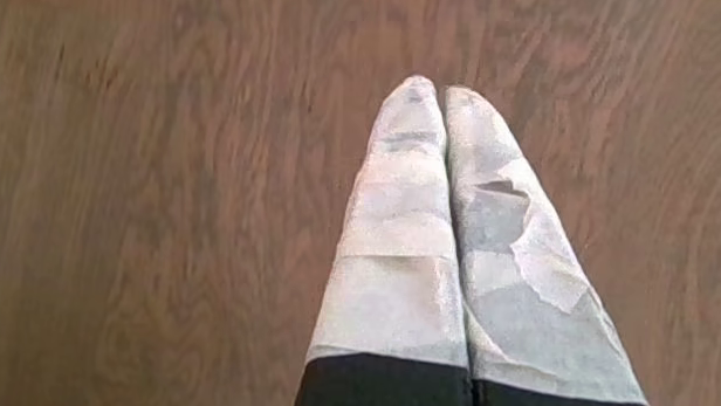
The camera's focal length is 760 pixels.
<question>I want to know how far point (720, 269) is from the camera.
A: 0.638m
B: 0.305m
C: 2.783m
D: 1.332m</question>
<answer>A</answer>
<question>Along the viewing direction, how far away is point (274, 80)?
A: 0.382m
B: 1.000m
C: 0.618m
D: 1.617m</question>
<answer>C</answer>
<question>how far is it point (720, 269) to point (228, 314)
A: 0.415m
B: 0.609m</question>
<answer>A</answer>
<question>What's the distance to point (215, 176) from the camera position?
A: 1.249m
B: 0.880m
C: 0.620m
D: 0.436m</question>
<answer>C</answer>
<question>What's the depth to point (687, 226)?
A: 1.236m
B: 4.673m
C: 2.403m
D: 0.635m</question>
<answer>D</answer>
